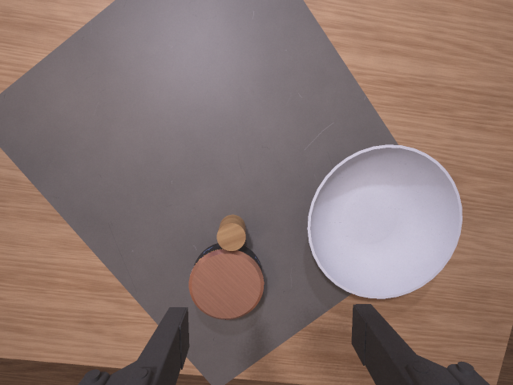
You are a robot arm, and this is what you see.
**Question:** For this frame, decide whether the end effector is aligned with the can at 226,282 to within 0.04 meters. Return a boolean.
**Answer:** false

**Question:** Should the hand be moved left or right to match up with the cylinder at 232,233?
**Answer:** left

**Question:** whats the distance gripper tips -> the bowl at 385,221
**Answer:** roughly 0.267 meters

**Question:** What's the straight-line gap from fingertip to point 80,202?
**Answer:** roughly 0.299 meters

